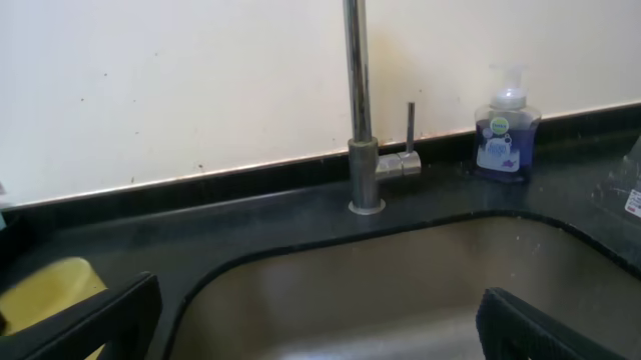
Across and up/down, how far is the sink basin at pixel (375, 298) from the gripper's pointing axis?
7.2 cm right; 27.7 cm down
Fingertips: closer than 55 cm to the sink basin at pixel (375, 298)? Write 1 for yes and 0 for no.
1
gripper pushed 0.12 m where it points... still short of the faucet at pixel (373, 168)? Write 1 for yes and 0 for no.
1
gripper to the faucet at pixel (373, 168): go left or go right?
right
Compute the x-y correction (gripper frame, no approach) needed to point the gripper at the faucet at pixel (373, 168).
6.3 cm right; 10.9 cm down
